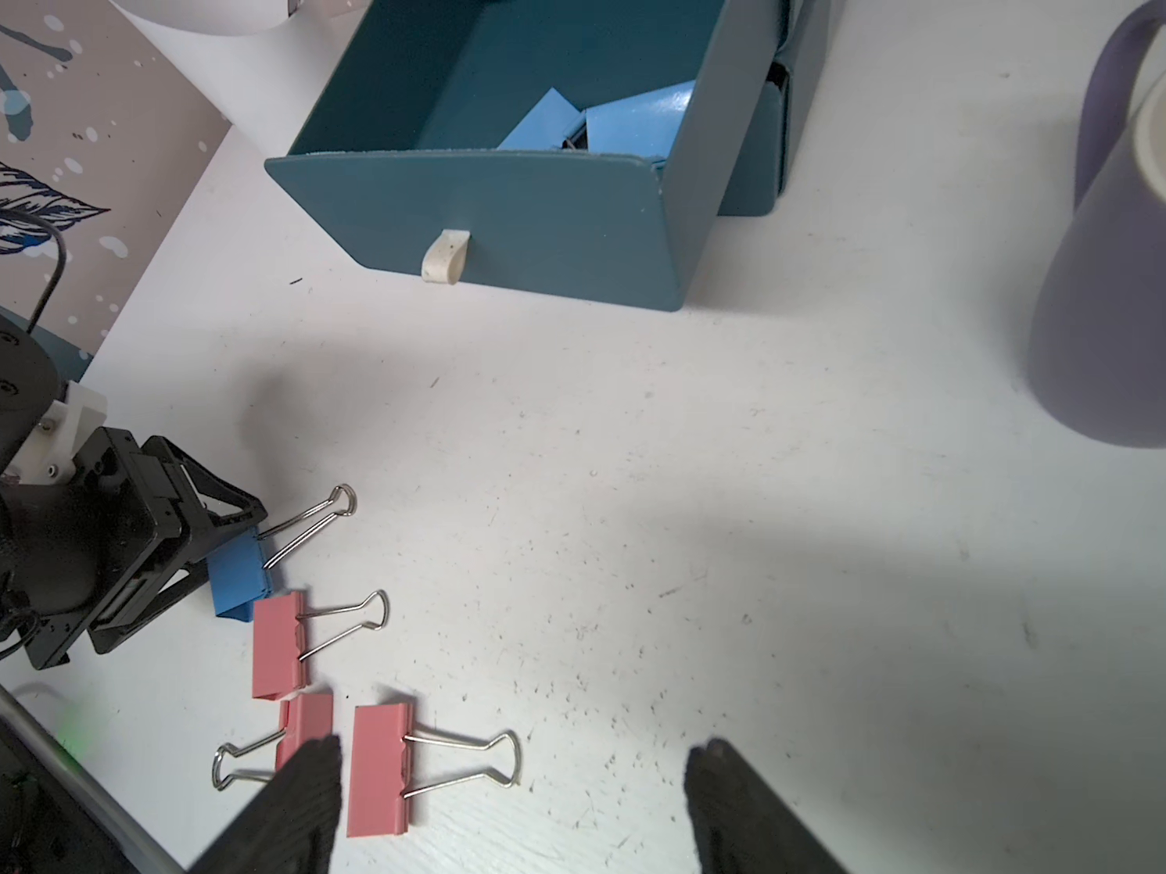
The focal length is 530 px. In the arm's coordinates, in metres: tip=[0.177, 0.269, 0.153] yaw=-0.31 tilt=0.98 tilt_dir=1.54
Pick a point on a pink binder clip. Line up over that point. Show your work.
Pink binder clip: pixel (384, 734)
Going straight down, the gripper lands at: (646, 753)
Gap right in the picture ≈ -0.121 m
Gap up in the picture ≈ 0.006 m
Picture right, in the arm's axes = (cos(yaw), sin(yaw)) = (cos(-0.31), sin(-0.31)) = (0.952, -0.305)
Picture up, in the arm's axes = (-sin(yaw), cos(yaw)) = (0.305, 0.952)
Move = gap right × picture right + gap up × picture up = -0.121 × (0.952, -0.305) + 0.006 × (0.305, 0.952) = (-0.113, 0.043) m
New position = tip + move = (0.177, 0.269) + (-0.113, 0.043) = (0.064, 0.312) m
Distance to move = √((-0.113)² + 0.043²) = 0.121 m
Lined up to begin with (within 0.02 m)? 0.121 ≥ 0.02, so no
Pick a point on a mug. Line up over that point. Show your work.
Mug: pixel (1113, 320)
Going straight down, the gripper lands at: (646, 753)
Gap right in the picture ≈ 0.158 m
Gap up in the picture ≈ 0.109 m
Picture right, in the arm's axes = (cos(yaw), sin(yaw)) = (cos(-0.31), sin(-0.31)) = (0.952, -0.305)
Picture up, in the arm's axes = (-sin(yaw), cos(yaw)) = (0.305, 0.952)
Move = gap right × picture right + gap up × picture up = 0.158 × (0.952, -0.305) + 0.109 × (0.305, 0.952) = (0.184, 0.056) m
New position = tip + move = (0.177, 0.269) + (0.184, 0.056) = (0.361, 0.325) m
Distance to move = √(0.184² + 0.056²) = 0.192 m
Lined up to begin with (within 0.02 m)? 0.192 ≥ 0.02, so no
